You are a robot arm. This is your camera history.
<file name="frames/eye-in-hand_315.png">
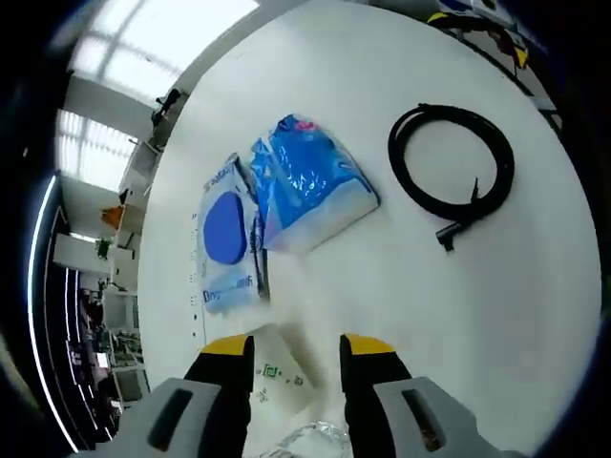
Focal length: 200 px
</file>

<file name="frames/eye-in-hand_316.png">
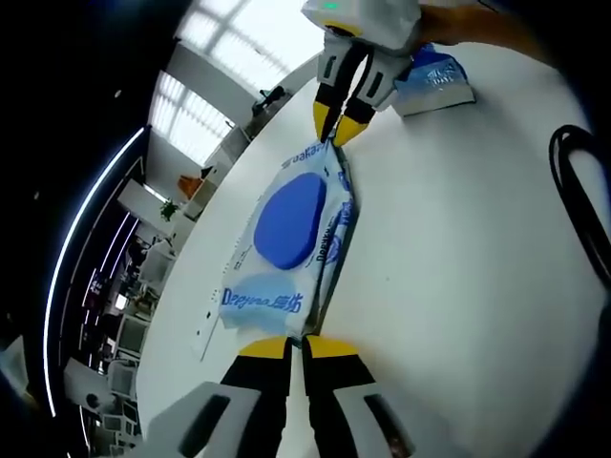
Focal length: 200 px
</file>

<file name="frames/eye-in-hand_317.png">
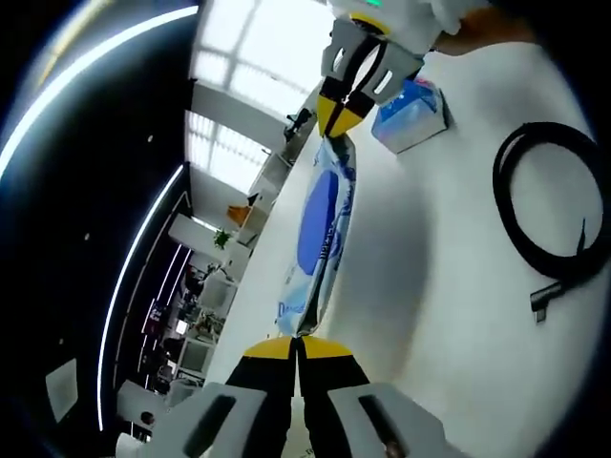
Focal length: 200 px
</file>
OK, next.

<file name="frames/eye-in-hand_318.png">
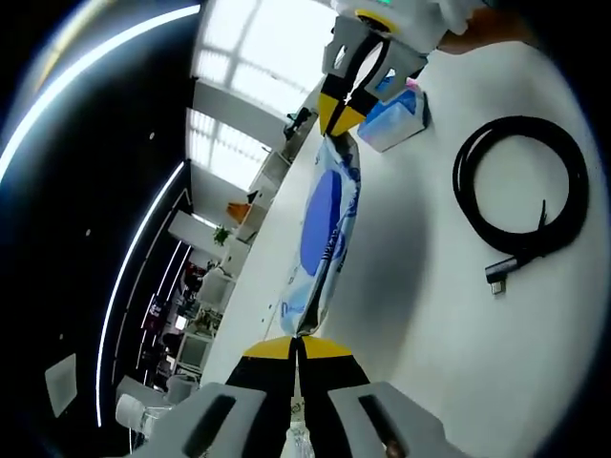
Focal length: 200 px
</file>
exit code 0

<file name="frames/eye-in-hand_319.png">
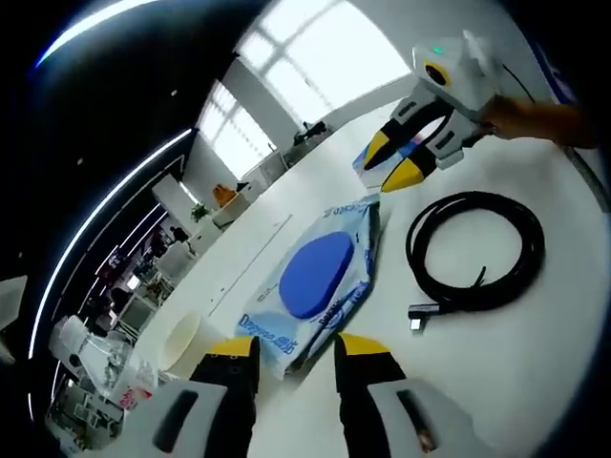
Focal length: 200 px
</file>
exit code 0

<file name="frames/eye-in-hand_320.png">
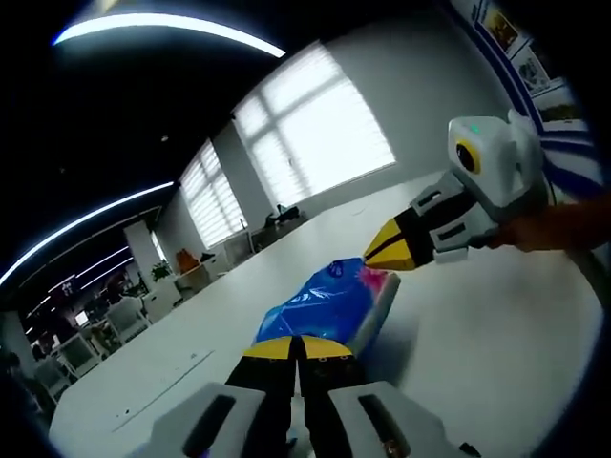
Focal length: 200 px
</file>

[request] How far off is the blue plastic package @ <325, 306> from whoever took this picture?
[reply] About 14.3cm
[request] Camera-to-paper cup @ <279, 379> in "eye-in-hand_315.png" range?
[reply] About 14.1cm
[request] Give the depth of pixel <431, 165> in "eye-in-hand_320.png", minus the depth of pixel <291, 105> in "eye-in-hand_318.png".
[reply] -72.3cm
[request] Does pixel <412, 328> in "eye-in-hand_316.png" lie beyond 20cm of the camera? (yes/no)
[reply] No
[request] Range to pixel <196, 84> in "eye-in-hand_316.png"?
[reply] About 207.6cm
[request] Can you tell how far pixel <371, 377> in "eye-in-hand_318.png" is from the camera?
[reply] About 13.1cm
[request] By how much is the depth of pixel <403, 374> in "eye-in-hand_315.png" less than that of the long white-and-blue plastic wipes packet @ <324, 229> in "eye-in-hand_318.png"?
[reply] 9.7cm
